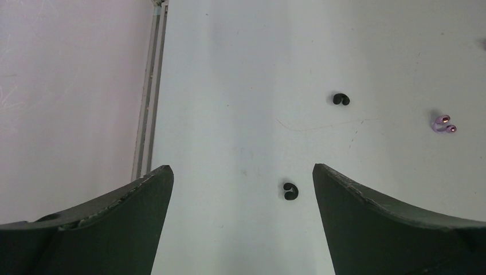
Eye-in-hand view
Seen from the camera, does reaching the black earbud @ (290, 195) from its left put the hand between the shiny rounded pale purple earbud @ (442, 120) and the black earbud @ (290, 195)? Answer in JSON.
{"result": "no"}
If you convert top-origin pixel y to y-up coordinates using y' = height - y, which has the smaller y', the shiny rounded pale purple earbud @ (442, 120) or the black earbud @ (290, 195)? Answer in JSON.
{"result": "the black earbud"}
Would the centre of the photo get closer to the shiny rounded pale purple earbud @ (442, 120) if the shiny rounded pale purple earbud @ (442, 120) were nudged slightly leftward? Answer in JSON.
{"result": "yes"}
